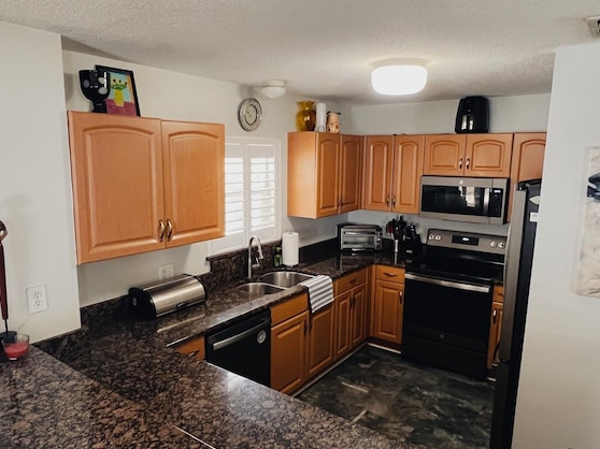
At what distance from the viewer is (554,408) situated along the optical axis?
2276mm

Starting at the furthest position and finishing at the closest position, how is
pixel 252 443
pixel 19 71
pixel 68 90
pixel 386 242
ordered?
pixel 386 242 > pixel 68 90 > pixel 19 71 > pixel 252 443

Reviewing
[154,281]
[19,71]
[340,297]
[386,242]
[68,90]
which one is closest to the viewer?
[19,71]

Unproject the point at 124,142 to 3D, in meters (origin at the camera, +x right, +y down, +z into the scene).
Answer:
(-0.84, -0.39, 2.02)

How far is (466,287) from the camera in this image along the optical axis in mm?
3540

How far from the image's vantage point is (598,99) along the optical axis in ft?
6.62

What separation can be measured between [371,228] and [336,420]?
3.05 metres

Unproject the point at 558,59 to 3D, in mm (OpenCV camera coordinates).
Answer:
(1220, -780, 2086)

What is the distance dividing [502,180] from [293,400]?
2.77m

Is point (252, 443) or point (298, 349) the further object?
point (298, 349)

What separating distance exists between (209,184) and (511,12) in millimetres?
1676

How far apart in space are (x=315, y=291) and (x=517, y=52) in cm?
199

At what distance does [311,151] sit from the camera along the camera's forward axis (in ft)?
12.0

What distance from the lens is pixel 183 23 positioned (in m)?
1.69

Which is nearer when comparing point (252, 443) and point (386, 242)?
point (252, 443)

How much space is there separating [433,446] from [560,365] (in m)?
1.01

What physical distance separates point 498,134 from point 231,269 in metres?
2.42

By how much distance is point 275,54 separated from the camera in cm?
219

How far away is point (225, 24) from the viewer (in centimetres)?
170

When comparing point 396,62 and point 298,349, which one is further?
point 298,349

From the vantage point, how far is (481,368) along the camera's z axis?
11.7ft

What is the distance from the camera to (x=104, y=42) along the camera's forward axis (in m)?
1.98

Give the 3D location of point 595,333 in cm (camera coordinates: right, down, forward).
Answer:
(141, 52, 212)
